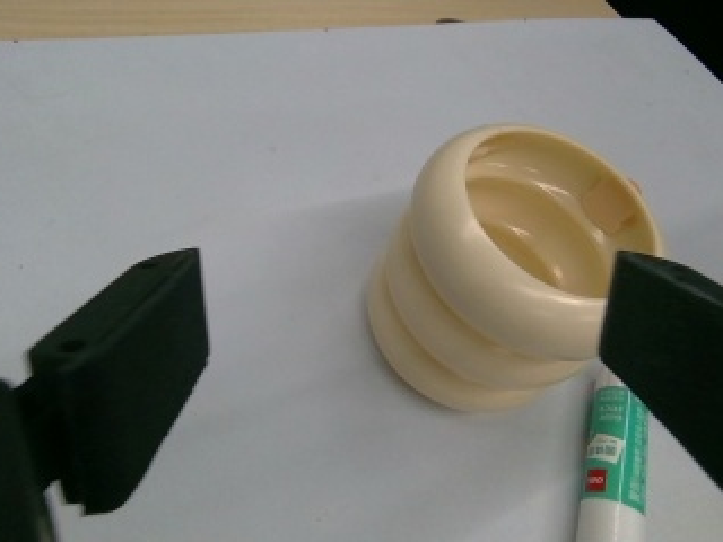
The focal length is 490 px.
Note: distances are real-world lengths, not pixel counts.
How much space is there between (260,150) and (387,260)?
0.410 ft

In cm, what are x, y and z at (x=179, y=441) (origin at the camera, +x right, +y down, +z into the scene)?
(-7.3, 6.9, 19.9)

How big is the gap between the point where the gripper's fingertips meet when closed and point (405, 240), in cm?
8.7

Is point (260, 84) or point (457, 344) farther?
point (260, 84)

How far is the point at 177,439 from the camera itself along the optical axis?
7.83 inches

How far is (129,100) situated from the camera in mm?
287

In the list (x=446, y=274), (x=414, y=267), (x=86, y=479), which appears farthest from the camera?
(x=414, y=267)

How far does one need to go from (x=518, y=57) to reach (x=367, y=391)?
1.076 feet

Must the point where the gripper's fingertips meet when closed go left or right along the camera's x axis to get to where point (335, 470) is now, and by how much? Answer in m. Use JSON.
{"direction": "left", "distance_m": 0.023}

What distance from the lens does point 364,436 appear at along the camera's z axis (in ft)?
0.711

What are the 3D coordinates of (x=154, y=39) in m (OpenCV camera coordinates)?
(-0.134, -0.150, 0.319)

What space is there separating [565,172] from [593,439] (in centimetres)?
12.5

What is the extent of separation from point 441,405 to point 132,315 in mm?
184

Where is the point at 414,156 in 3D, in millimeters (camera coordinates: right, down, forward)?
(35, -74, 318)

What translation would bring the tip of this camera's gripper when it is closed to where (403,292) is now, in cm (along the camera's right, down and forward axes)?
(0.4, 0.7, 8.6)

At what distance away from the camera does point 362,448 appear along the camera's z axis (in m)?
0.214

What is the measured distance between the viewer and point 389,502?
8.07 inches

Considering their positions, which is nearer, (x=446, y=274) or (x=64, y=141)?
(x=446, y=274)

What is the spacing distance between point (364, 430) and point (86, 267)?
0.148 meters

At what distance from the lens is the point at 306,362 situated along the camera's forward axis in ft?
0.750

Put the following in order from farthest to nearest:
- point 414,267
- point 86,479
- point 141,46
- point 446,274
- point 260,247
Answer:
point 141,46 > point 260,247 > point 414,267 > point 446,274 > point 86,479

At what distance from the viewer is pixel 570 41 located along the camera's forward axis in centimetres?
44.9

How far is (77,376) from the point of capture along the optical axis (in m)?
0.063

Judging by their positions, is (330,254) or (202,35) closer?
(330,254)

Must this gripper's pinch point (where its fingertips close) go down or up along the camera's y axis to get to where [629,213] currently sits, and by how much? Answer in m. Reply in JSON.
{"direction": "up", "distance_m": 0.026}

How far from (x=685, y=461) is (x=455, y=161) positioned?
8.10 inches

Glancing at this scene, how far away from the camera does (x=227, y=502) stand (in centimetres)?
19.1
